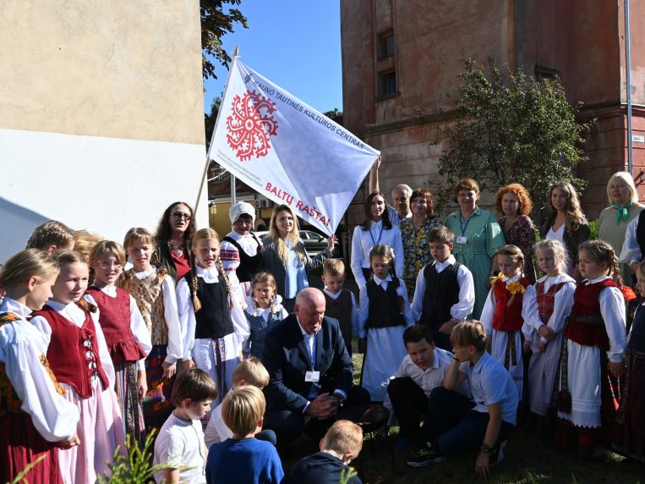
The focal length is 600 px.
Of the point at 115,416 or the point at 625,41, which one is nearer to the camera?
the point at 115,416

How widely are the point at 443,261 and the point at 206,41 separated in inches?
410

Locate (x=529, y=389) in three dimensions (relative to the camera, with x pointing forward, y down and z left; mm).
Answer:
(5032, 1228, -1725)

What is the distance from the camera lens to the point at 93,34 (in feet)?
16.7

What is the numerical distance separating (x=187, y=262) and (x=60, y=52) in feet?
6.60

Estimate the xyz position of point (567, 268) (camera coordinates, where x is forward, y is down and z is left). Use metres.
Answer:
(5.18, 0.23, -2.11)

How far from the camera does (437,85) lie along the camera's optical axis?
17606mm

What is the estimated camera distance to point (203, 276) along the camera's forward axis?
4666mm

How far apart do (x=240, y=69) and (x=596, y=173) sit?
13.0m

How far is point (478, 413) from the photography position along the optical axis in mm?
4405

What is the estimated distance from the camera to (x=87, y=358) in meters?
3.25

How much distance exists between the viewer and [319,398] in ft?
14.4

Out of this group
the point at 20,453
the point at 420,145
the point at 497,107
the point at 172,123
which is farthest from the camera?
the point at 420,145

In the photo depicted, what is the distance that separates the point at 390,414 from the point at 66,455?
260cm

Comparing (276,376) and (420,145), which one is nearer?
(276,376)

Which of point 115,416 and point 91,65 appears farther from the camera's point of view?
point 91,65

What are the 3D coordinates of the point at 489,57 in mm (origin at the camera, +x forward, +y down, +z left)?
(15157, -4654, -4219)

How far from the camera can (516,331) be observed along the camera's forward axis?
16.5 feet

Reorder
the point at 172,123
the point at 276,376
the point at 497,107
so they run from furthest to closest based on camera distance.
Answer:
the point at 497,107
the point at 172,123
the point at 276,376

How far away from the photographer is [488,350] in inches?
204

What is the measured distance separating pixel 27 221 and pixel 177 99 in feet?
5.82

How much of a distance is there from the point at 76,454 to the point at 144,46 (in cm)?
363

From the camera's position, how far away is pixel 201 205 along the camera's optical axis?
5.78 metres
